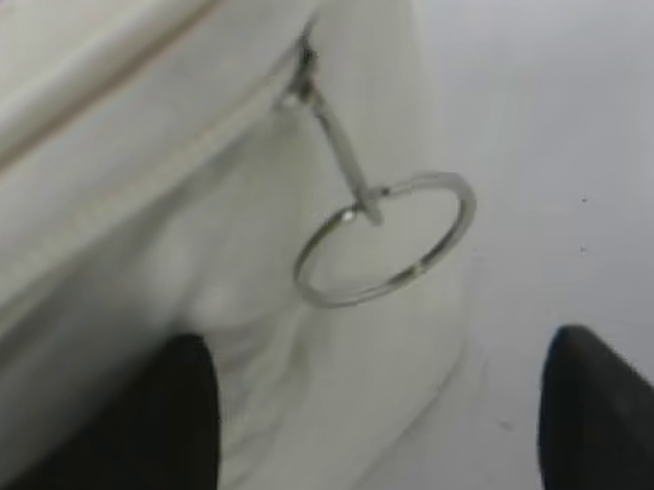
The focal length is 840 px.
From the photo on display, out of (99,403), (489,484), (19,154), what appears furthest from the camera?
(489,484)

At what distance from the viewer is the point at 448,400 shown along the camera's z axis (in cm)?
17.2

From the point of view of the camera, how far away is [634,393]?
3.72 inches

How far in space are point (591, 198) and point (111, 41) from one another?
0.435 ft

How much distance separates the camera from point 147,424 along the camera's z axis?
94 millimetres

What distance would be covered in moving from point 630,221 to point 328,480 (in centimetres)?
8.3

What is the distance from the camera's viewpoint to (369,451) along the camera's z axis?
17.1 centimetres

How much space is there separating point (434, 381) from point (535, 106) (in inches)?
2.64

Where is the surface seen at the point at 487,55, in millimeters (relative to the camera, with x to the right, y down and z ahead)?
(38, -45, 196)

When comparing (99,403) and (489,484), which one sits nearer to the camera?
(99,403)

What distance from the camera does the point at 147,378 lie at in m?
0.104

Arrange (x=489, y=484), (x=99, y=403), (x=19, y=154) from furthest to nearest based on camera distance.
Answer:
(x=489, y=484)
(x=99, y=403)
(x=19, y=154)

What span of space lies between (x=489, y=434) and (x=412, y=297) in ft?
0.104

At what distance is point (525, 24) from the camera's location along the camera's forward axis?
0.196m

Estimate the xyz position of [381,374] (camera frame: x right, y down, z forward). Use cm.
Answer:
(1.1, 2.6, 17.1)

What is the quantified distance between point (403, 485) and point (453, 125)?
8.0 cm

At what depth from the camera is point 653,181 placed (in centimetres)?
17.6

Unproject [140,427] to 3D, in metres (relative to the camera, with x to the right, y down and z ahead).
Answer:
(-0.020, 0.020, 0.093)

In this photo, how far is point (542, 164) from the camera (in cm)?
18.4

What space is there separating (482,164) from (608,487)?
106 mm

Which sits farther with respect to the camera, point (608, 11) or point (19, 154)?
point (608, 11)

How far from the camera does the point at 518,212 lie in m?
0.182

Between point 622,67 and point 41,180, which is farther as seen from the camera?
point 622,67
